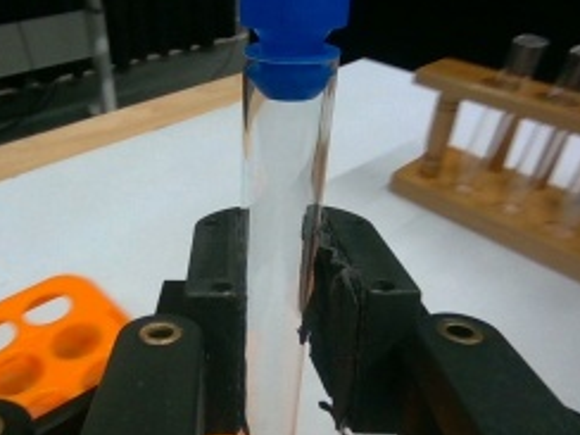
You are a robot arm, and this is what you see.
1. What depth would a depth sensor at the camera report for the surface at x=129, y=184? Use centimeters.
35.2 centimetres
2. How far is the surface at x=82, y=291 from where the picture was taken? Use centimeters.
19.6 centimetres
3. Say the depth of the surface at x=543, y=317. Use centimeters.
27.7 centimetres
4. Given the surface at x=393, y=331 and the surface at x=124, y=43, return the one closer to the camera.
the surface at x=393, y=331
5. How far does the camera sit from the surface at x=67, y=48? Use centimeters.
165.5 centimetres
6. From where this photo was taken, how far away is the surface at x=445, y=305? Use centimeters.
27.7 centimetres
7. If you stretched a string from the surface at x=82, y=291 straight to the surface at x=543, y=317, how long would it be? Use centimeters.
22.6 centimetres
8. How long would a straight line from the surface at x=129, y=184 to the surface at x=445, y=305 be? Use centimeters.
21.8 centimetres
